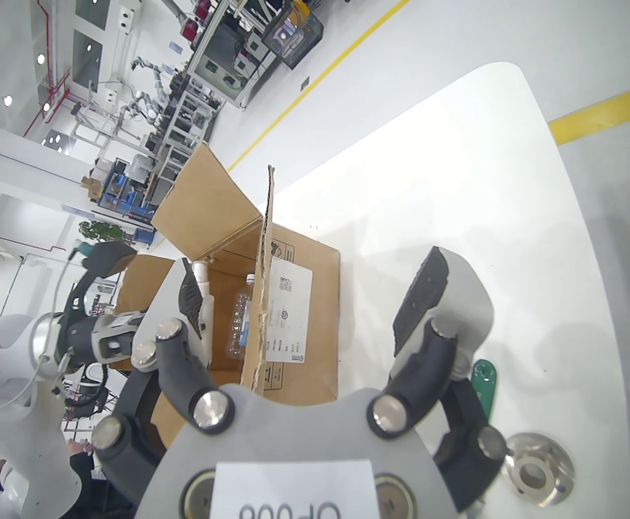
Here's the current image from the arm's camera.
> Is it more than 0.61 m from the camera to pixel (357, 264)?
No.
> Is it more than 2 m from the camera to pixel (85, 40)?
Yes.
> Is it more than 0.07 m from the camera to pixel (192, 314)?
Yes.
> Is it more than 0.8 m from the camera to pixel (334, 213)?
No.
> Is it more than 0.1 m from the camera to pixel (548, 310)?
Yes.
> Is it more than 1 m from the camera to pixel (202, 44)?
Yes.
